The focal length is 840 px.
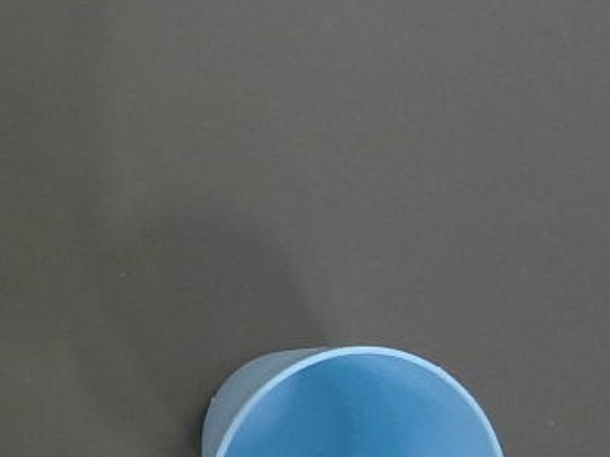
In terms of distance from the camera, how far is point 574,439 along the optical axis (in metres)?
0.311

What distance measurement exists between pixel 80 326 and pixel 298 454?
0.083 metres

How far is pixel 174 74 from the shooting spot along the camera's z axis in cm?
28.0

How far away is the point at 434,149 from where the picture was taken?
302 mm

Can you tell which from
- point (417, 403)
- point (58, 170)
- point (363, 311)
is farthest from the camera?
point (363, 311)

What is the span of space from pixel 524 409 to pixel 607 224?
7.4cm

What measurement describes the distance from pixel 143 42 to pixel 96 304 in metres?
0.089

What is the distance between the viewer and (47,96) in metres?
0.270

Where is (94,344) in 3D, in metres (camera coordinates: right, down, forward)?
(-0.069, 0.038, 0.271)

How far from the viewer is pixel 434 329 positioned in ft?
0.984

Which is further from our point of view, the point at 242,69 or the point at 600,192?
the point at 600,192

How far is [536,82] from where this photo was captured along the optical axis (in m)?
0.313

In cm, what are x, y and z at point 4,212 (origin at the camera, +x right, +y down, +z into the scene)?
(-9.8, -0.5, 26.5)

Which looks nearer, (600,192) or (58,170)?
(58,170)

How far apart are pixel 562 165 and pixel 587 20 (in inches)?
2.16

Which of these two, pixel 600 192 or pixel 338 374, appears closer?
pixel 338 374

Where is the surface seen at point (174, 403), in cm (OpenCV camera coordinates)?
(-4.4, 5.8, 27.6)

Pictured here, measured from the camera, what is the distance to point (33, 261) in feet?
0.876

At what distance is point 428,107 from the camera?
0.991 ft

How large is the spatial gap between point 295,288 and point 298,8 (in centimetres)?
9.7

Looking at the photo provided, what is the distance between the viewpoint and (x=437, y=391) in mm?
221

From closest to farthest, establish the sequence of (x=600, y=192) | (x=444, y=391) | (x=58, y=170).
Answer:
(x=444, y=391)
(x=58, y=170)
(x=600, y=192)

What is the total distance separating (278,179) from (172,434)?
93mm
